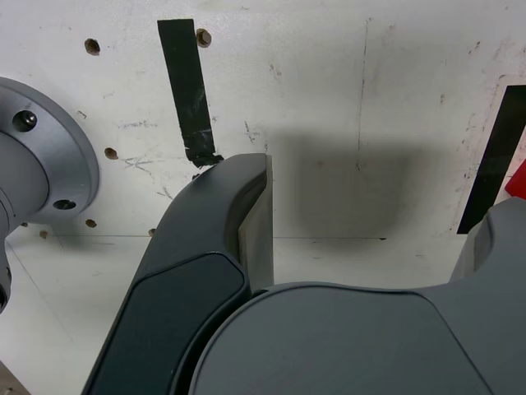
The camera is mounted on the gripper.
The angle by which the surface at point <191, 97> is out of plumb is 90°.
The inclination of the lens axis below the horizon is 56°.
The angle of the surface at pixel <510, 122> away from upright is 90°.
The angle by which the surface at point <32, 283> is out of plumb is 90°.
